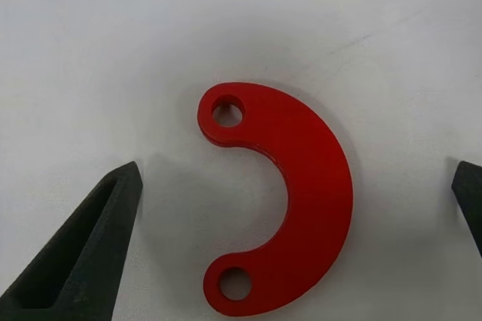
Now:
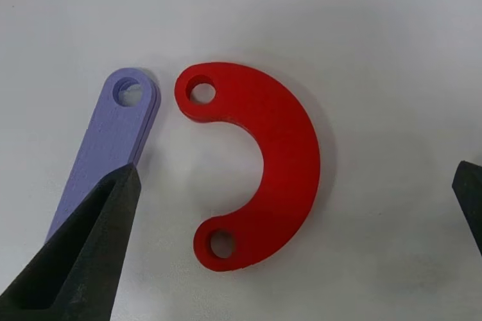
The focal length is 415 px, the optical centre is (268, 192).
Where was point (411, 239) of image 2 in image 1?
[187, 232]
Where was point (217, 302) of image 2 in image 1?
out of view
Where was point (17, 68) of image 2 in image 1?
out of view
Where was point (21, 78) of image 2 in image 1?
out of view
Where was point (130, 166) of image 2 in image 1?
on the gripper
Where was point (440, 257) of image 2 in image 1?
[221, 240]
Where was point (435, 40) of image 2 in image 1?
[154, 30]
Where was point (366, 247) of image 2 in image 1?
[145, 256]
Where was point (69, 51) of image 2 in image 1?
out of view
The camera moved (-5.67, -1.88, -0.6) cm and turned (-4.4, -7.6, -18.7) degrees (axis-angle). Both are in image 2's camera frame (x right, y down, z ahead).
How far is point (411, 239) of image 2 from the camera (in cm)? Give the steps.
Match in image 1: (187, 232)
Lens distortion: small
Corrected for the turn = (187, 232) rotated by (4.4, 7.6, 18.7) degrees = (239, 181)
Disparity in x = 239 - 411 = -172 px
Pixels from centre = 239 - 268 = -29 px
Depth = (focal length * move right - pixels from centre * move ahead) / disparity = (415 * (-5.67) - (-29) * (-0.6)) / (-172) = (-2353.05 - 17.4) / (-172) = -2370.45 / (-172) = 13.8 cm
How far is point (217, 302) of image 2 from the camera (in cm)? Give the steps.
Match in image 1: out of view, so can't triangulate
Depth ~ 14.2 cm
